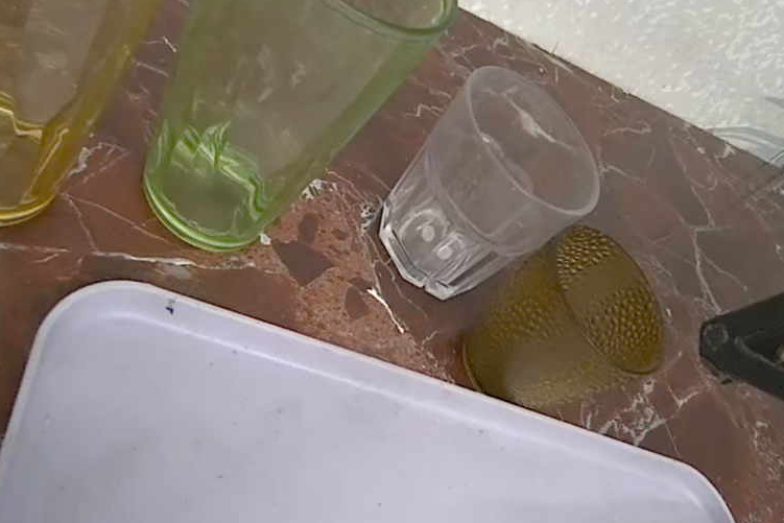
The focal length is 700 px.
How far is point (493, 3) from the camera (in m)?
0.61
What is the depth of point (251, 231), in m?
0.31
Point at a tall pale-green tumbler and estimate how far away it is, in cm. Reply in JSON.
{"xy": [285, 4], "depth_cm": 21.2}
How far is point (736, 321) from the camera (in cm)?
26.9
